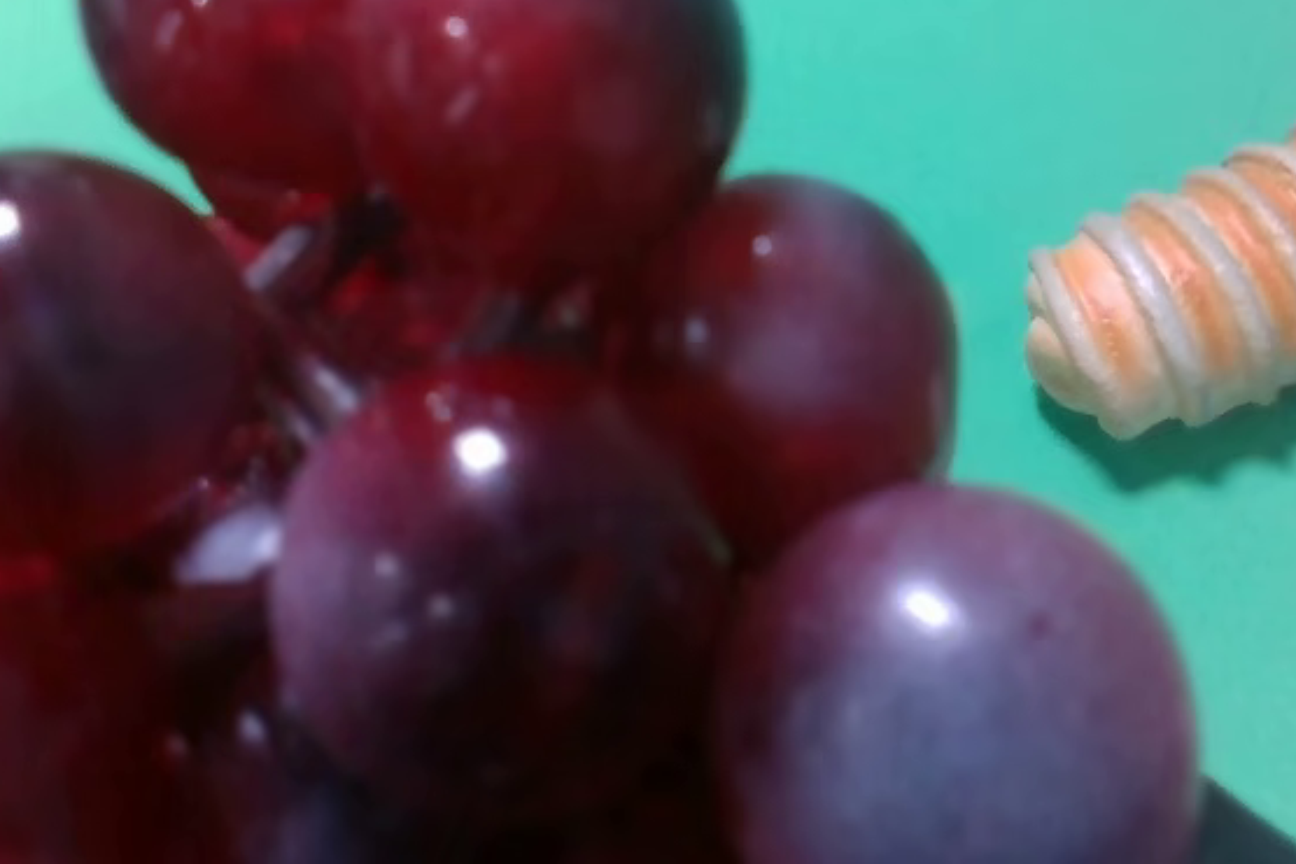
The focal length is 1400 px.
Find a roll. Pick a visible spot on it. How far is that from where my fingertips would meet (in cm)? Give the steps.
Where the fingertips would meet: at (722, 676), depth ≈ 12.0 cm
Roll: at (1245, 294), depth ≈ 31.8 cm
Ahead = object depth - fingertip depth = 31.8 - 12.0 = 19.8 cm
Right of the fingertips ≈ 12.5 cm
Down from the fingertips ≈ -3.5 cm
Straight-line distance = √(ahead² + right² + down²) = √(19.8² + 12.5² + (-3.5)²) = 23.7 cm
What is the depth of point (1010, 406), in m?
0.355
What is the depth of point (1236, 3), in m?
0.429
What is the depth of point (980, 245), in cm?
39.1
